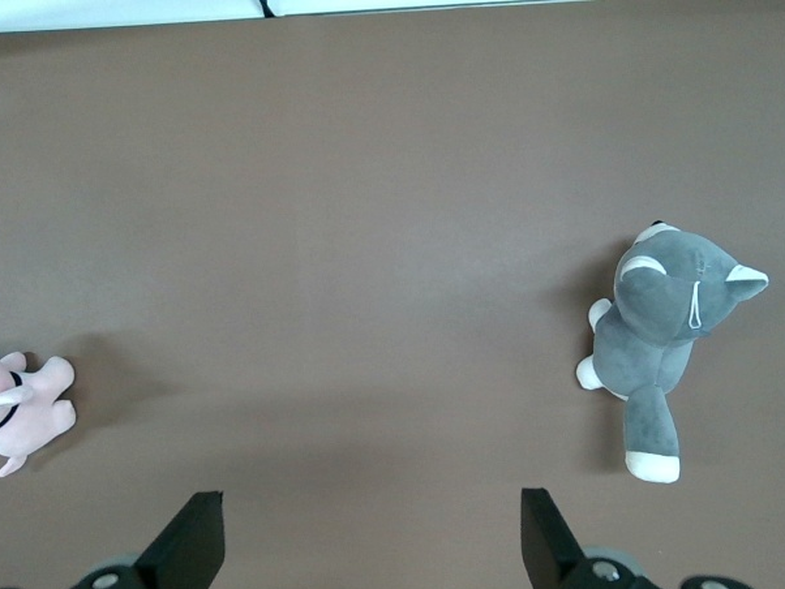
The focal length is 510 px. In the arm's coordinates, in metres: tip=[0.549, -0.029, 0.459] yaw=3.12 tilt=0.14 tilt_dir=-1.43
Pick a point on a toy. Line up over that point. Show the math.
Toy: pixel (680, 283)
Spot straight below the gripper: (403, 369)
Gap right in the image: about 0.267 m
Gap up in the image: about 0.092 m
Image right, in the arm's axes = (cos(yaw), sin(yaw)) = (cos(3.12), sin(3.12)) = (-1.000, 0.022)
Image up, in the arm's axes = (-sin(yaw), cos(yaw)) = (-0.022, -1.000)
Move = gap right * image right + gap up * image up = 0.267 * (-1.000, 0.022) + 0.092 * (-0.022, -1.000) = (-0.269, -0.086) m
Target = tip + move = (0.549, -0.029) + (-0.269, -0.086) = (0.280, -0.115) m
Distance to move = sqrt((-0.269)^2 + (-0.086)^2) = 0.282 m
Lined up to begin with (within 0.02 m)? 0.282 >= 0.02, so no
